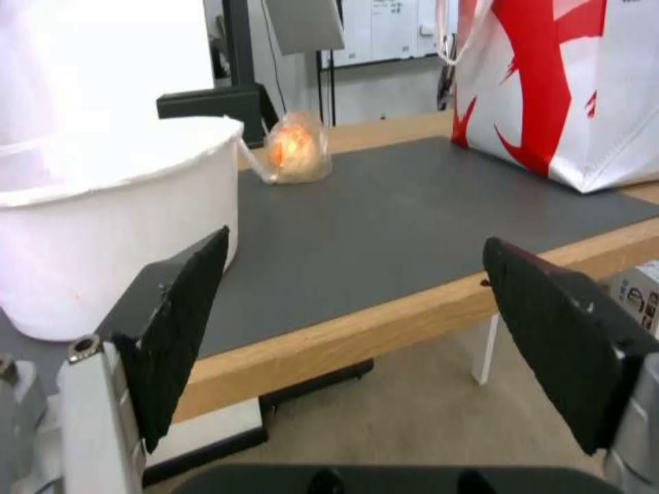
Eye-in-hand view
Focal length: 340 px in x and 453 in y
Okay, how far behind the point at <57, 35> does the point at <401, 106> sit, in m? Approx. 2.714 meters.
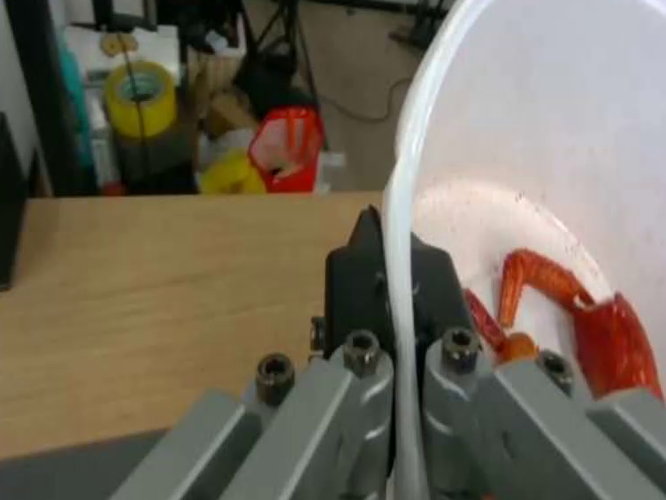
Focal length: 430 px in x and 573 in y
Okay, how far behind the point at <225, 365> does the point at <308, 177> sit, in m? Approx. 0.985 meters.
